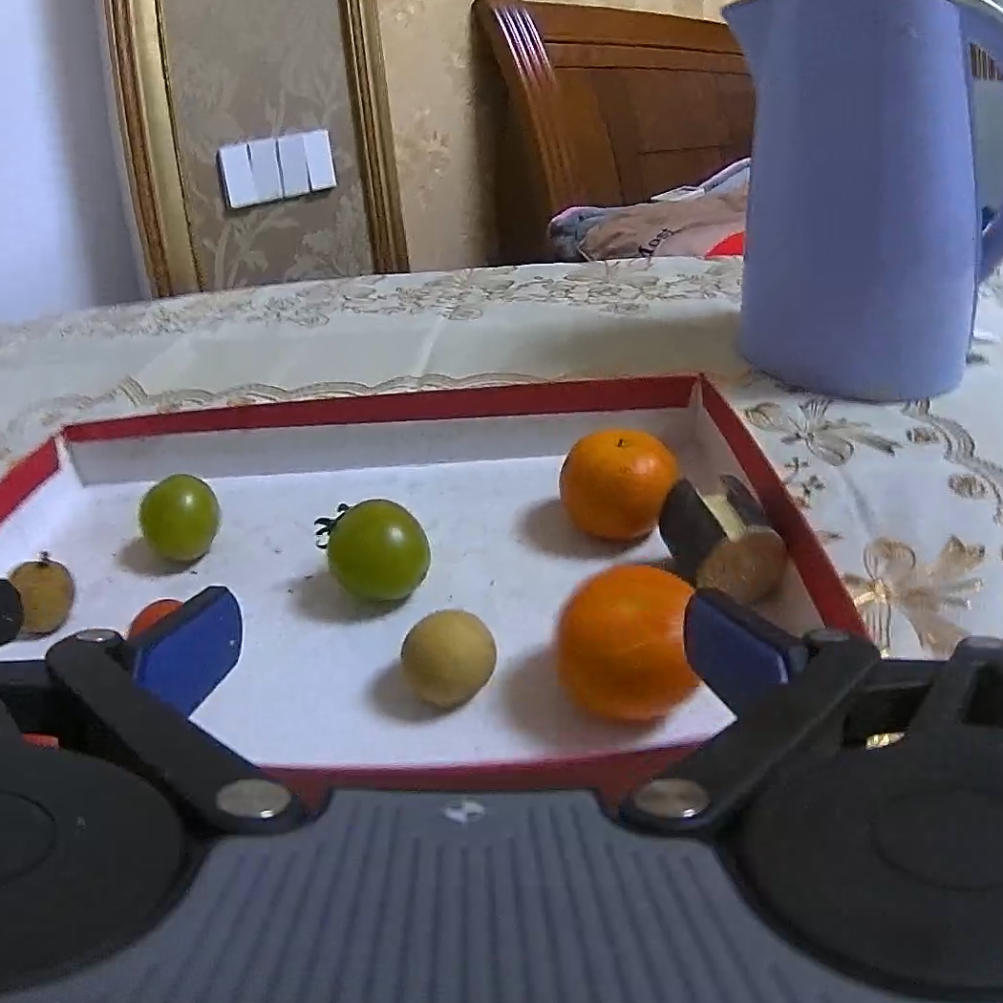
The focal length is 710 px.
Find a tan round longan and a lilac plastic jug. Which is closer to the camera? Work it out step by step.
Tan round longan: at (447, 657), depth ≈ 18.6 cm
Lilac plastic jug: at (856, 199), depth ≈ 31.3 cm
Compare the depths: 18.6 < 31.3
Closer: tan round longan
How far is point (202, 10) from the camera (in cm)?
82.6
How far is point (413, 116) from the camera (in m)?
1.118
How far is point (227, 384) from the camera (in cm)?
44.8
